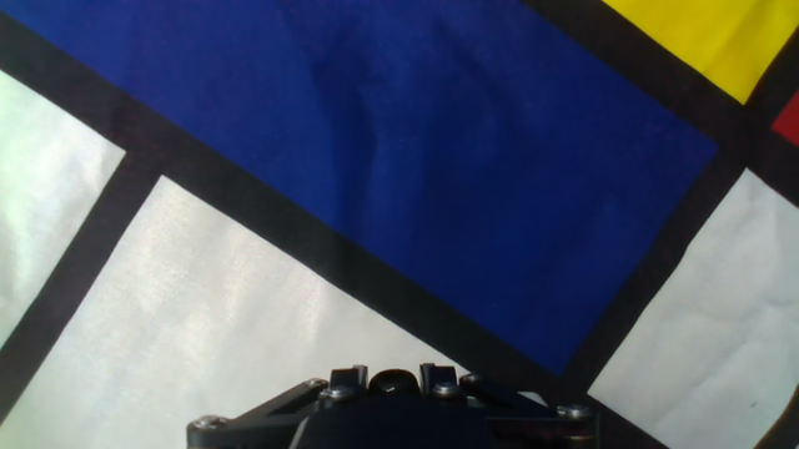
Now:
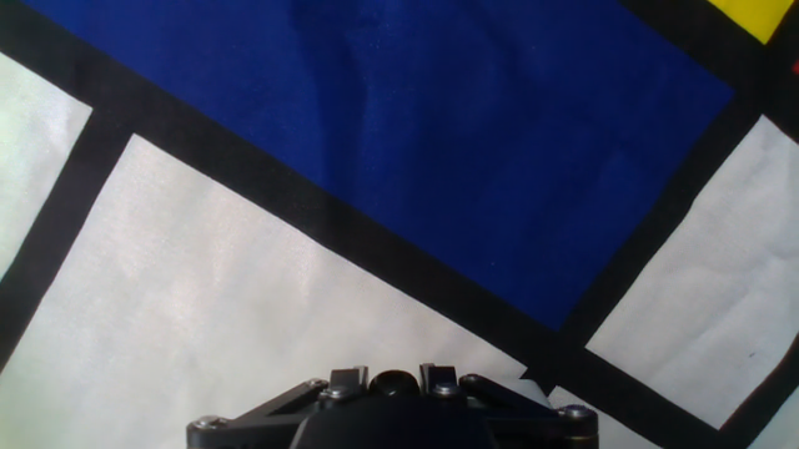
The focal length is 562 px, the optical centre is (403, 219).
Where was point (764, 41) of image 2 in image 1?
[743, 102]
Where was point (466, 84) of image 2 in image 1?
[468, 135]
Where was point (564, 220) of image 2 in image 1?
[563, 264]
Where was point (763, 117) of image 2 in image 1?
[747, 171]
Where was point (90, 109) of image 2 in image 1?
[123, 152]
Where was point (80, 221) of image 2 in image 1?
[105, 255]
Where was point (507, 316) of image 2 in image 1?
[509, 358]
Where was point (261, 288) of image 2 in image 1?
[271, 325]
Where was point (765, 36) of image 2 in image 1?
[744, 97]
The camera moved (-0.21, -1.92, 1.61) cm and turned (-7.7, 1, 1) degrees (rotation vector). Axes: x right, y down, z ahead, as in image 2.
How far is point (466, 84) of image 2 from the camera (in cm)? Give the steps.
Match in image 1: (468, 135)
Lens distortion: small
With the camera's turn undone = (468, 135) rotated by (7.7, -1, -1) degrees = (458, 55)
Parallax in y = 55 - 84 = -29 px
Pixels from centre = 55 - 219 = -164 px
Depth = (focal length * move down - pixels from centre * move ahead) / parallax = (562 * (-1.92) - (-164) * 1.61) / (-29) = (-1079.04 - (-264.04)) / (-29) = -815 / (-29) = 28.1 cm
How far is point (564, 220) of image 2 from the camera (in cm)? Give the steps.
Match in image 1: (563, 264)
Lens distortion: small
With the camera's turn undone = (563, 264) rotated by (7.7, -1, -1) degrees = (552, 186)
Parallax in y = 186 - 220 = -34 px
Pixels from centre = 186 - 219 = -33 px
Depth = (focal length * move down - pixels from centre * move ahead) / parallax = (562 * (-1.92) - (-33) * 1.61) / (-34) = (-1079.04 - (-53.13)) / (-34) = -1025.91 / (-34) = 30.2 cm
